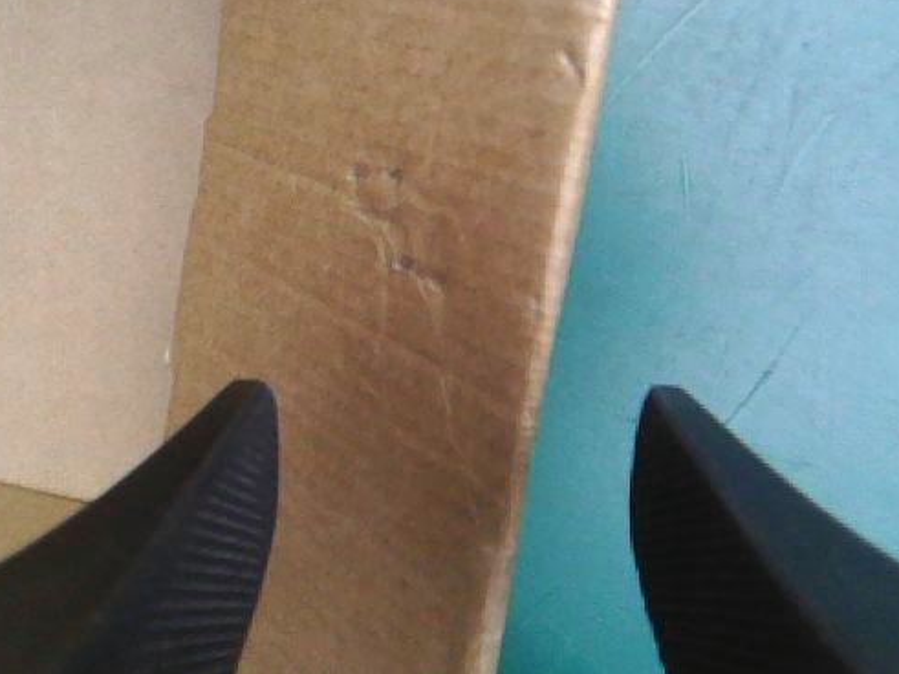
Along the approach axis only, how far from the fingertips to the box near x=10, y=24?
13.7 centimetres.

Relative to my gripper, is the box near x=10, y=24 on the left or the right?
Left.

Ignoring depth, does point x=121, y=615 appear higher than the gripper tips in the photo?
No.

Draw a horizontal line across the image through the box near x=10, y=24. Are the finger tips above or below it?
Below.

